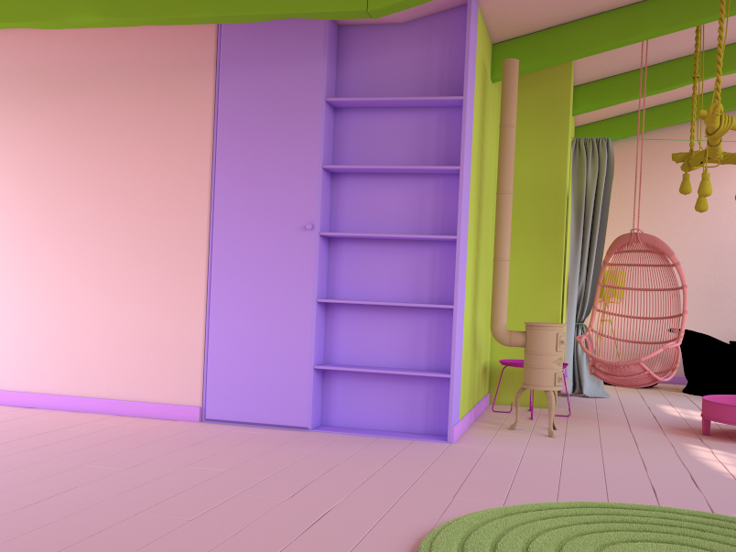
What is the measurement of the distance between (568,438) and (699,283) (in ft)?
17.0

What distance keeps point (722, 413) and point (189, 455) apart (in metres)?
3.92

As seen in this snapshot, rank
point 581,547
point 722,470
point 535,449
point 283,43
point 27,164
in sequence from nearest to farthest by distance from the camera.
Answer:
point 581,547 → point 722,470 → point 535,449 → point 283,43 → point 27,164

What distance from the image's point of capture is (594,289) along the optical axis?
869 cm

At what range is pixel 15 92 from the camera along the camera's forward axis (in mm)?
6398

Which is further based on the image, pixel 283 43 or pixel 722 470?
pixel 283 43

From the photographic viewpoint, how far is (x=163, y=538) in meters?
3.18

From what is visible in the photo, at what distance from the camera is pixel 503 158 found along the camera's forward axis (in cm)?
616

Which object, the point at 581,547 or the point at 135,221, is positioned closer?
the point at 581,547

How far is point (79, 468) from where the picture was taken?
4.32m

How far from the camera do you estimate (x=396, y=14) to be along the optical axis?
5.68m

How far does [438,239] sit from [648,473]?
205 cm

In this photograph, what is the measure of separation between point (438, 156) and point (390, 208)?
504 millimetres

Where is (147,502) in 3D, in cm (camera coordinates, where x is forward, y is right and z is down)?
(370, -101, 103)

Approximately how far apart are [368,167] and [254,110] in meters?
0.94

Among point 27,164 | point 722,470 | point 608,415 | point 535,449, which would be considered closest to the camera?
point 722,470

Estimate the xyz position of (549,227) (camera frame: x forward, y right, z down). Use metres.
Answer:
(7.47, 1.68, -0.45)

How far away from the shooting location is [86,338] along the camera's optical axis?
20.3ft

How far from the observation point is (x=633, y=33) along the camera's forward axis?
6.40 m

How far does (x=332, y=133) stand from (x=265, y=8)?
116 centimetres

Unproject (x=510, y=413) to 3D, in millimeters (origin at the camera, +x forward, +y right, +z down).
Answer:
(7010, 1242, 1197)

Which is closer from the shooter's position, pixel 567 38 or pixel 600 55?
pixel 567 38

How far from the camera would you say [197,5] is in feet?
16.8
